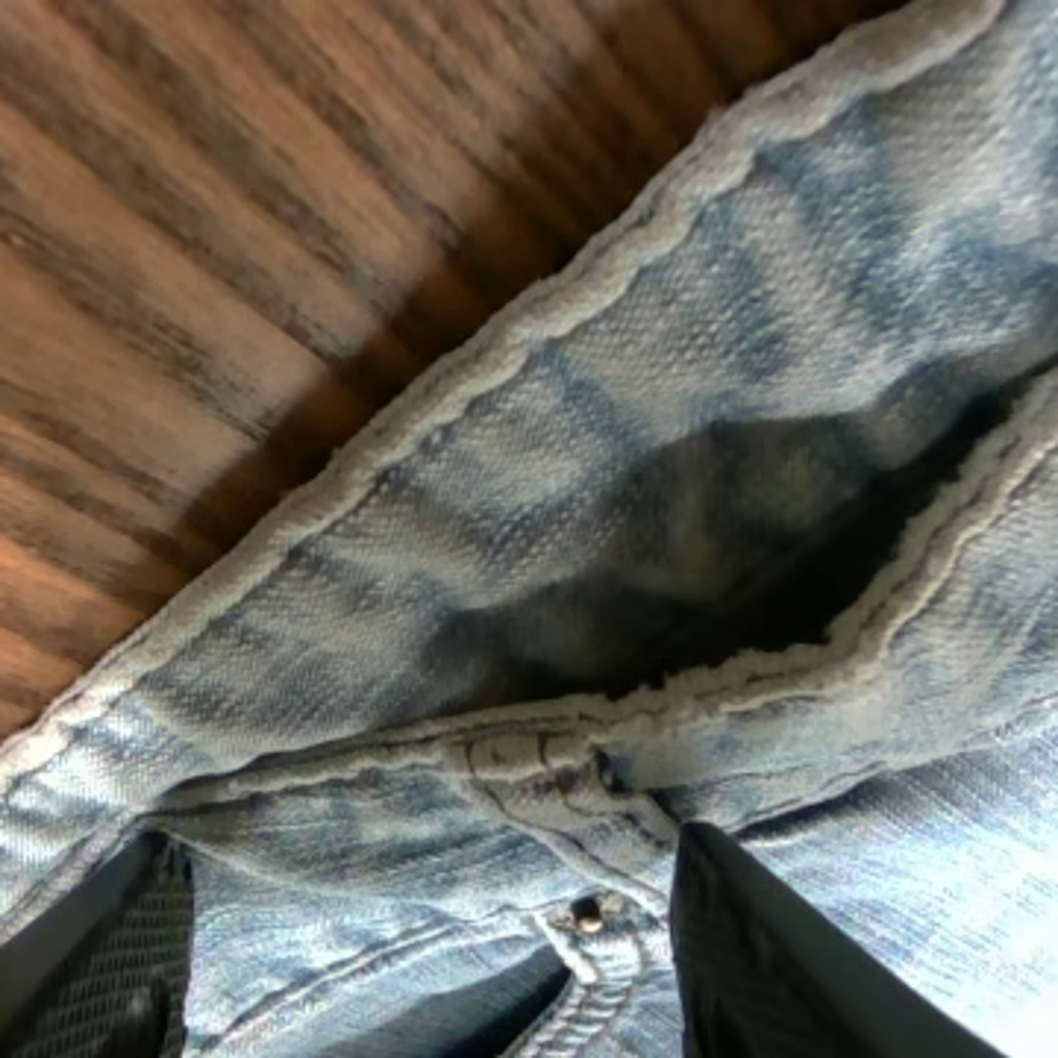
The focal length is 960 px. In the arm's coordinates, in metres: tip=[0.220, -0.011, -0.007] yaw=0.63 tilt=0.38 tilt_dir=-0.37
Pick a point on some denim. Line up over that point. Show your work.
Denim: pixel (803, 530)
Where the gripper would land: (422, 844)
Gap right in the image ≈ 0.034 m
Gap up in the image ≈ 0.035 m
Image right, in the arm's axes = (cos(yaw), sin(yaw)) = (cos(0.63), sin(0.63)) = (0.808, 0.589)
Image up, in the arm's axes = (-sin(yaw), cos(yaw)) = (-0.589, 0.808)
Move = gap right × image right + gap up × image up = 0.034 × (0.808, 0.589) + 0.035 × (-0.589, 0.808) = (0.007, 0.048) m
Goal = tip + move = (0.220, -0.011) + (0.007, 0.048) = (0.227, 0.037) m
Length of the move = √(0.007² + 0.048²) = 0.049 m
Lined up before moving (within 0.02 m)? 0.049 ≥ 0.02, so no
